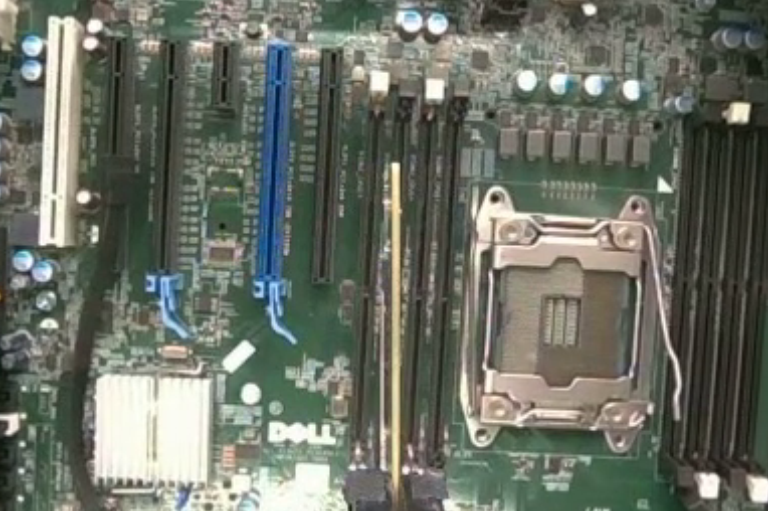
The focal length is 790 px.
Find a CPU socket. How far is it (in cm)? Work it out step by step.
Location: (559, 304)
Opposite edges: (554, 430), (566, 219)
Size in pixels = √((566 − 554)² + (430 − 219)²) = 211 px
Physical size ≈ 8.3 cm
Depth = focal length × physical size / size in pixels = 790 × 8.3 / 211 = 31.1 cm
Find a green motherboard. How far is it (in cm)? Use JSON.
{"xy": [563, 99], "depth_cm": 31.1}
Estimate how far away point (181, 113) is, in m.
0.309
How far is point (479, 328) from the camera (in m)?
0.313
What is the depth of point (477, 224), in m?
0.311
